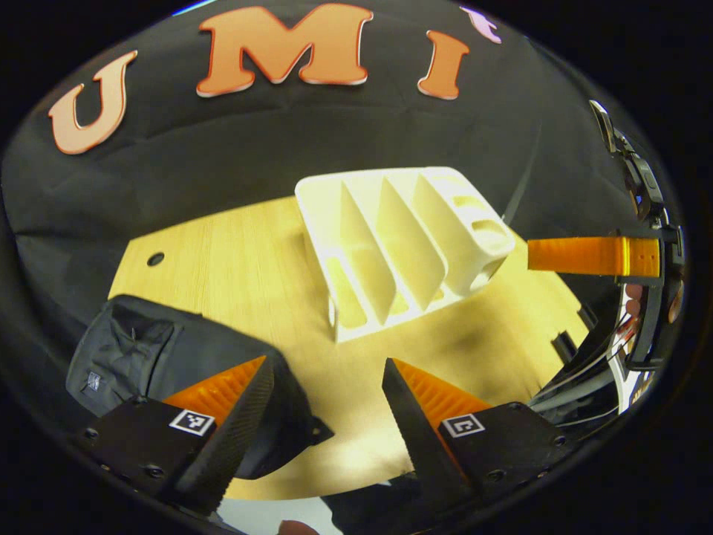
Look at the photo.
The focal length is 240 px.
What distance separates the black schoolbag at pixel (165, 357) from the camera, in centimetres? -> 24.2
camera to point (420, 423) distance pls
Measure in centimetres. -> 7.6
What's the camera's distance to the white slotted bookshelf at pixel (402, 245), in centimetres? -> 43.7
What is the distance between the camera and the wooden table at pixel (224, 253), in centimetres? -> 48.6
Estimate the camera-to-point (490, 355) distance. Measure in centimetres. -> 36.8
